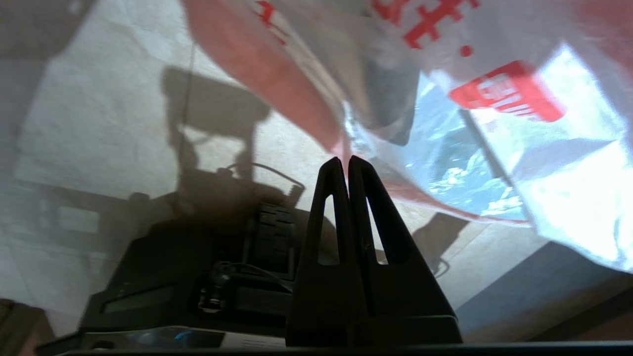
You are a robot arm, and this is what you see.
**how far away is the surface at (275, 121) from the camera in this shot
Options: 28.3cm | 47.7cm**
47.7cm

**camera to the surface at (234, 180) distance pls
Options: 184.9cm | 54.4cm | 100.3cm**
54.4cm

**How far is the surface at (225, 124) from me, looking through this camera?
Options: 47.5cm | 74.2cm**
47.5cm

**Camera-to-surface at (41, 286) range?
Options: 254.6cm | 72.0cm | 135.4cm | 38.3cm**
72.0cm

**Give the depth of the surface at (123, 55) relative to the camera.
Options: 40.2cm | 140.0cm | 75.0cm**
40.2cm

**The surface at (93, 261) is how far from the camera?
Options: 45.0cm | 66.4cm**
66.4cm

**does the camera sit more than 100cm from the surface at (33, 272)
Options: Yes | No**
No

